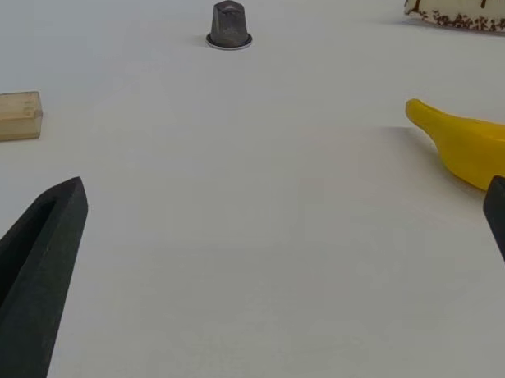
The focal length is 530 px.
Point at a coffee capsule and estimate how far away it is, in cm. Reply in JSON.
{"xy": [228, 25], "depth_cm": 39.0}
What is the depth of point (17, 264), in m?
0.092
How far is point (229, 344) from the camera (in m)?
0.203
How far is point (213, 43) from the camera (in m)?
0.402
